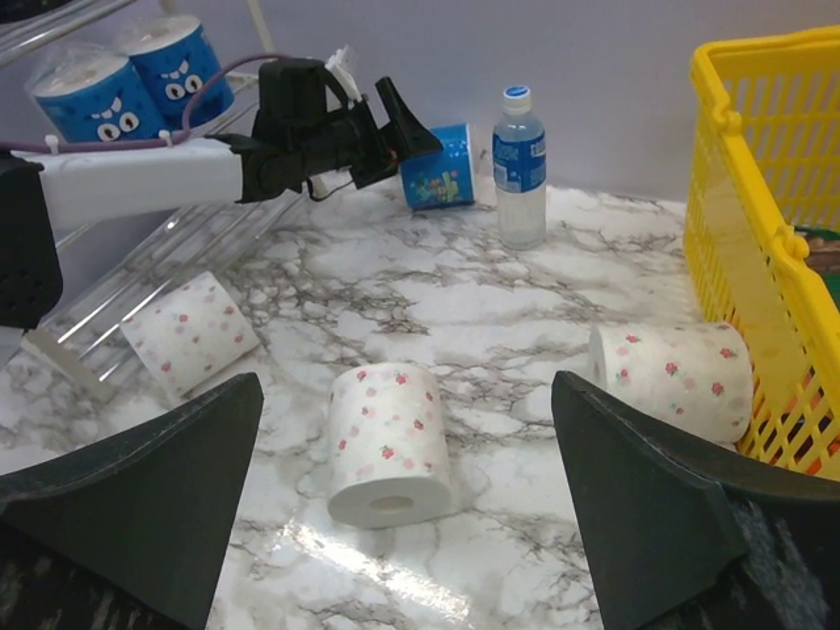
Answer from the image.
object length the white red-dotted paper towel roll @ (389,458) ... 5.7 inches
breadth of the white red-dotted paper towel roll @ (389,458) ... 4.0 inches
